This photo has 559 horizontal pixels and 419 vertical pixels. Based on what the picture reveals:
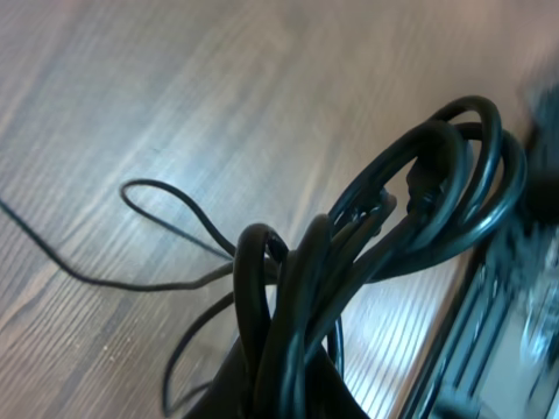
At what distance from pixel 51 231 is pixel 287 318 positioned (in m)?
0.325

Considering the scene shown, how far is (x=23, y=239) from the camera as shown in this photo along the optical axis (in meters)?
0.329

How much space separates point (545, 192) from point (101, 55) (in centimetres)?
45.0

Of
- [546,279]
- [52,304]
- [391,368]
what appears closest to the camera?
[52,304]

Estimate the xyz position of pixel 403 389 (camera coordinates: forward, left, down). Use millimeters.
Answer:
(389, -129, 187)

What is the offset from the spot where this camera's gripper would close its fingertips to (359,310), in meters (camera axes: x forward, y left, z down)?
(0.291, -0.081, 0.069)

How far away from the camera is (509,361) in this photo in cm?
40.2

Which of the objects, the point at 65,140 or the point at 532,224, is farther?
the point at 532,224

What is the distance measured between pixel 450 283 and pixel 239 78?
1.034 ft

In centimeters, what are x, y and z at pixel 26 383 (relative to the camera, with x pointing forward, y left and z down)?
(31.7, 21.1, 14.5)

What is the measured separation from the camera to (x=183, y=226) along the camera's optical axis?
1.176 ft

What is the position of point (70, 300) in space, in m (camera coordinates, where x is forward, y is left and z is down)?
(0.331, 0.181, 0.080)

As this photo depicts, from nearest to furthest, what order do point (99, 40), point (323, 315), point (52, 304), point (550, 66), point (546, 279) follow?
point (323, 315)
point (52, 304)
point (99, 40)
point (546, 279)
point (550, 66)

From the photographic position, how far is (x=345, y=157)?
1.318 feet

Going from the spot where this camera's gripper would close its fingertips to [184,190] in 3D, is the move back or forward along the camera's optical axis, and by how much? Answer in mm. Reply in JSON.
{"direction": "forward", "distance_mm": 267}

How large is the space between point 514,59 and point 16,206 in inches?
22.47

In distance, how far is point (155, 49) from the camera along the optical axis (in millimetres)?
371

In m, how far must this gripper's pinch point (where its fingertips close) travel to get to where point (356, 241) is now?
0.032

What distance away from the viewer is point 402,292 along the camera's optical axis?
1.311 ft

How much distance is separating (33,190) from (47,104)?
0.079 meters

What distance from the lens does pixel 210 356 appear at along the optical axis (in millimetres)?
351

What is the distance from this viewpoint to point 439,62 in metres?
0.441

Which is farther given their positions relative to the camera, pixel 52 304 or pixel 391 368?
pixel 391 368

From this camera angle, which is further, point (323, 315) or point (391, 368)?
point (391, 368)

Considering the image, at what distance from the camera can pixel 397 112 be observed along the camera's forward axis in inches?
16.60

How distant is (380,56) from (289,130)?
5.61 inches

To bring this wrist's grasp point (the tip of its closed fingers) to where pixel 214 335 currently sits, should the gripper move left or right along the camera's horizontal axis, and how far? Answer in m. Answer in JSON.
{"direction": "left", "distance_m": 0.061}
